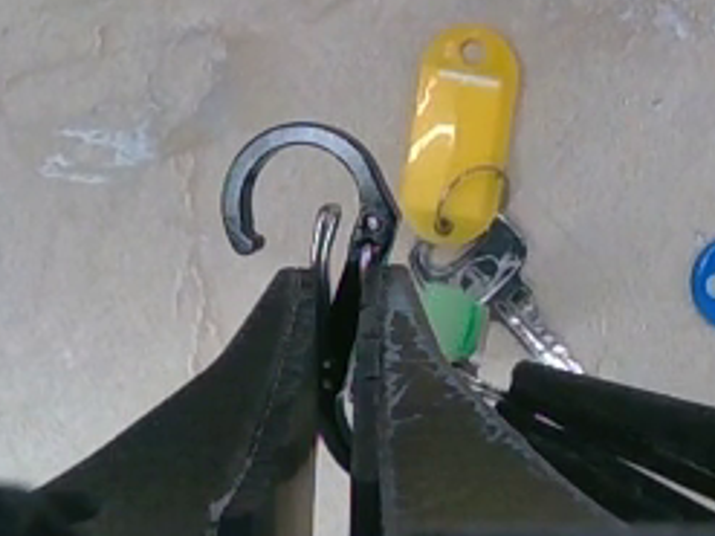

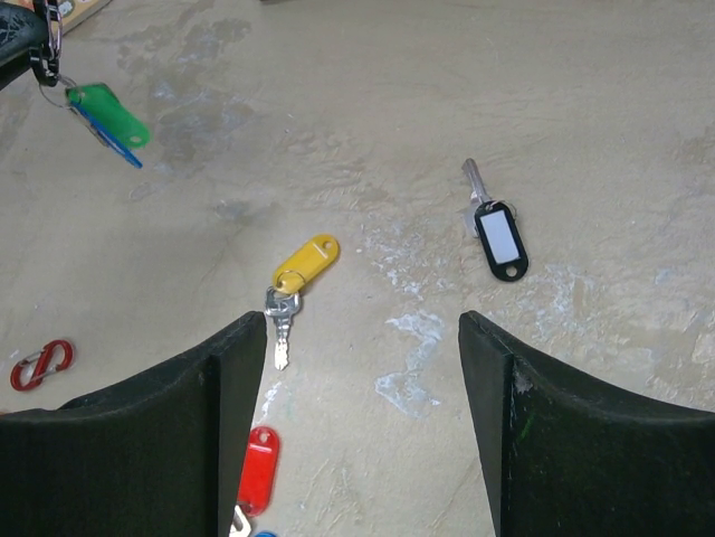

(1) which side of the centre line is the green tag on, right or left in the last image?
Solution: left
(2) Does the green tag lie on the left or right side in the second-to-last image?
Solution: right
